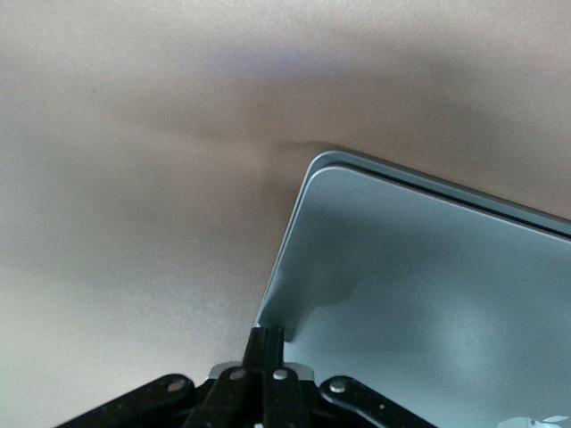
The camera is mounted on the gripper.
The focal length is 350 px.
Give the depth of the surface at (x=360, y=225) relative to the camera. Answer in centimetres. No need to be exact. Depth: 13 centimetres.
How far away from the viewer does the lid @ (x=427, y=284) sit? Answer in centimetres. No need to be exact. Approximately 15 centimetres.
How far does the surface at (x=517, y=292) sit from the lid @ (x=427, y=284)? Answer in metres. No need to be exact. Around 0.04 metres.
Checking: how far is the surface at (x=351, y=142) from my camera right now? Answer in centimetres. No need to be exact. I'd say 12 centimetres.
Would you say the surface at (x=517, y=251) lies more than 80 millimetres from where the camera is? yes
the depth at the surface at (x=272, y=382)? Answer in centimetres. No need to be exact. It's roughly 11 centimetres from the lens.
